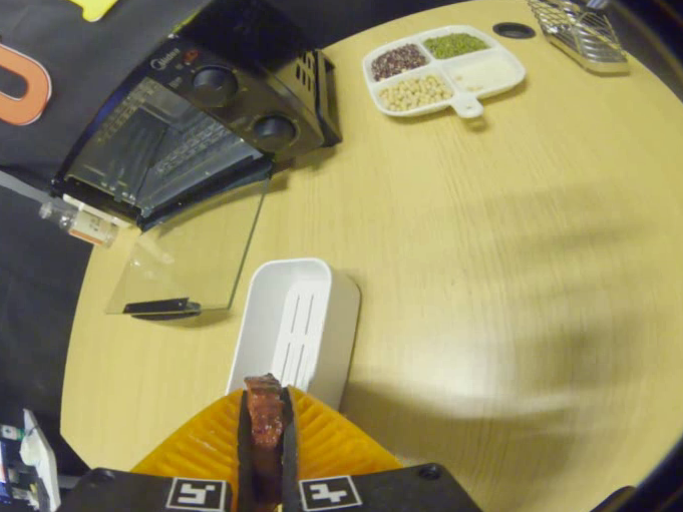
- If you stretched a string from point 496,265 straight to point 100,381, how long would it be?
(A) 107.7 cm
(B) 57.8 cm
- B
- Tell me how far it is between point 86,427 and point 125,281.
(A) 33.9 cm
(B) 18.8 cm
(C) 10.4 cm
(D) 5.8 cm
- A
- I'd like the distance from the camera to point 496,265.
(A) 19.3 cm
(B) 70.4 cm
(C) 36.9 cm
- A
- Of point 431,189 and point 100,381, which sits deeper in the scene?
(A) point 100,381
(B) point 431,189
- A
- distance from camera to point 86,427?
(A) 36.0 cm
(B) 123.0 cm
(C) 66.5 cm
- A
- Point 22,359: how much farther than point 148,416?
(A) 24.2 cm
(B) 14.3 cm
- A
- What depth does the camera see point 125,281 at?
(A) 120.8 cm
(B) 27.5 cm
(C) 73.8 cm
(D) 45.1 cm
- D
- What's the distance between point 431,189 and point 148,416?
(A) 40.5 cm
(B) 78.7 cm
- A
